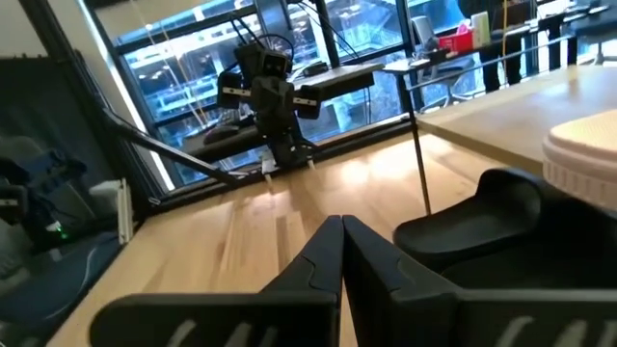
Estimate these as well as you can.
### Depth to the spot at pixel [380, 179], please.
57.5 centimetres.

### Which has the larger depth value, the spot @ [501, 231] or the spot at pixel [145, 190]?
The spot at pixel [145, 190].

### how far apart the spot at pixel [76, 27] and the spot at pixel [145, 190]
325.1 centimetres.

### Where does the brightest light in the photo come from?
The large windows behind

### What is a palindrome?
A palindrome is a word or phrase that reads the same forwards and backwards.

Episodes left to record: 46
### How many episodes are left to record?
46 episodes

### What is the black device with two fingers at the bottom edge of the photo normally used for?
It is used to grasp and hold objects.

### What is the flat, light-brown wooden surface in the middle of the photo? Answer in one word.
Table

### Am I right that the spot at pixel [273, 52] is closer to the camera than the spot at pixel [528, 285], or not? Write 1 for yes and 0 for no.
0

